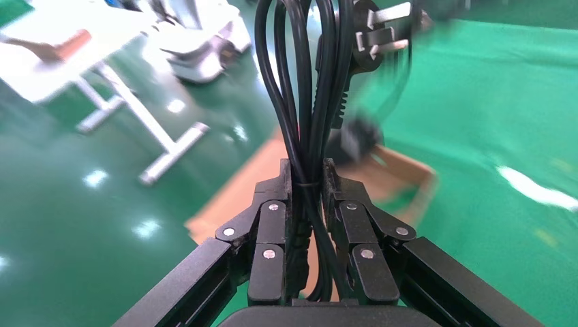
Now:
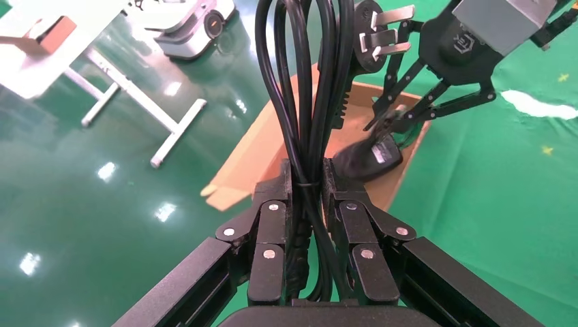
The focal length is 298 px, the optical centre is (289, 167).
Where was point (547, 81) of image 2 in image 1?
[546, 165]
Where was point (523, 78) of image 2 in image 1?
[522, 159]
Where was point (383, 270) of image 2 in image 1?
on the gripper
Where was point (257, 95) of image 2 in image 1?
[259, 126]
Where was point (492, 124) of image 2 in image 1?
[491, 200]
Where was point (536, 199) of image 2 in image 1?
[532, 285]
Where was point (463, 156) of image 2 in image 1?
[461, 229]
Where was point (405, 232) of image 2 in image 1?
on the gripper
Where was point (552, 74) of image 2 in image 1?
[550, 159]
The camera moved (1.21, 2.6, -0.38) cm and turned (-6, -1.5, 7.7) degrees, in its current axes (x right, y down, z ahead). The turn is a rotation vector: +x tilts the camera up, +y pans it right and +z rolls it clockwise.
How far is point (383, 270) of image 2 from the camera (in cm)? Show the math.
Match in image 1: it moves with the camera, so can't triangulate
Estimated depth: about 8.9 cm
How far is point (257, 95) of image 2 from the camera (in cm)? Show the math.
Match in image 1: (259, 126)
Lens distortion: small
With the camera's turn undone = (259, 126) rotated by (6, 1.5, -7.7) degrees = (259, 98)
Parallax in y = 98 - 95 = 3 px, too small to triangulate
Estimated depth: about 178.2 cm
